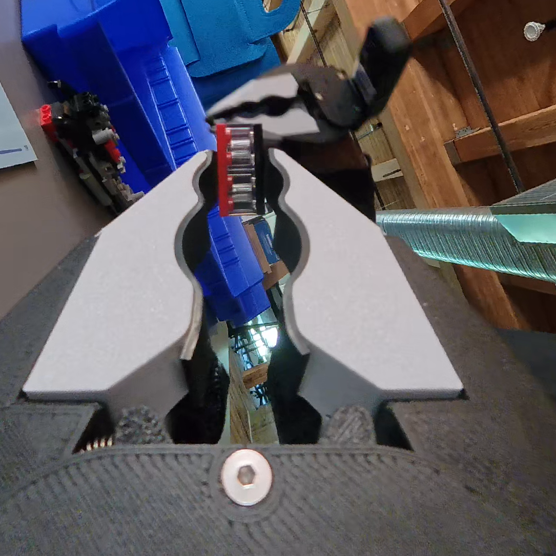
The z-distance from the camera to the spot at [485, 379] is 7.3 cm.
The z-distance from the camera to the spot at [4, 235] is 14.4 cm.
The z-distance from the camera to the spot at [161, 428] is 6.4 cm.
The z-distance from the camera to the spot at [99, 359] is 7.0 cm.
